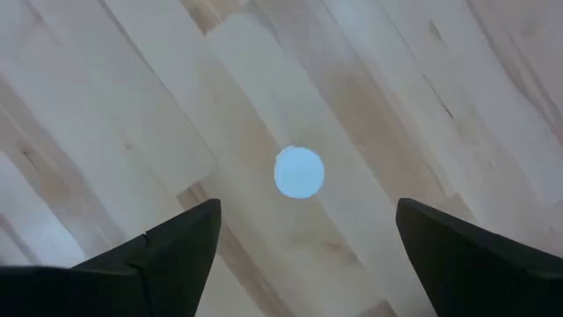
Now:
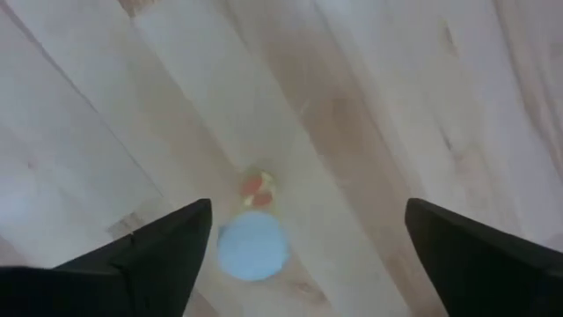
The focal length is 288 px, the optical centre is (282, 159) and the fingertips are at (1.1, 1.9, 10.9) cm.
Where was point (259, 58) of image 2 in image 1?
[294, 59]
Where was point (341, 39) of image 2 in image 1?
[354, 41]
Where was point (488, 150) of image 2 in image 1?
[485, 116]
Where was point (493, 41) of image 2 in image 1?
[472, 30]
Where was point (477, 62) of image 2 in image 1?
[462, 48]
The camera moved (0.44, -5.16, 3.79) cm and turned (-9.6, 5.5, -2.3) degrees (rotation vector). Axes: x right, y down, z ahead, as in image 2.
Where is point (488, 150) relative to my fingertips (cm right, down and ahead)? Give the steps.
Match in image 1: (485, 116)
Lens distortion: small
Corrected for the turn = (485, 116) rotated by (9.6, -5.5, 2.3) degrees = (455, 77)
Shift in y = 77 - 150 = -73 px
Pixels from centre = 77 - 159 = -82 px
Depth = (focal length · move down - pixels from centre · move ahead) / shift = (288 · (-5.16) - (-82) · 3.79) / (-73) = (-1486.08 - (-310.78)) / (-73) = -1175.3 / (-73) = 16.1 cm
Right of the camera = (x - centre x) · depth / focal length = (488 - 282) · 16.1 / 288 = 11.5 cm
Down from the camera = (y - centre y) · depth / focal length = (150 - 159) · 16.1 / 288 = -0.5 cm
From the fingertips = (right, down, depth) - fingertips = (11.5, -0.5, 16.1) - (1.1, 1.9, 10.9) = (10.4, -2.4, 5.2) cm
Would the fingertips close on that exact spot? no
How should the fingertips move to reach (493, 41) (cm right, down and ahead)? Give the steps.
Match in image 1: (472, 30)
Lens distortion: small
Corrected for the turn = (472, 30) rotated by (9.6, -5.5, 2.3) degrees = (455, -15)
Shift in y = -15 - 41 = -56 px
Pixels from centre = -15 - 159 = -174 px
Depth = (focal length · move down - pixels from centre · move ahead) / shift = (288 · (-5.16) - (-174) · 3.79) / (-56) = (-1486.08 - (-659.46)) / (-56) = -826.62 / (-56) = 14.8 cm
Right of the camera ≈ 11.0 cm
Down from the camera ≈ -6.2 cm
From the fingertips = (right, down, depth) - fingertips = (11.0, -6.2, 14.8) - (1.1, 1.9, 10.9) = (9.9, -8.1, 3.9) cm
Would the fingertips close on that exact spot? no
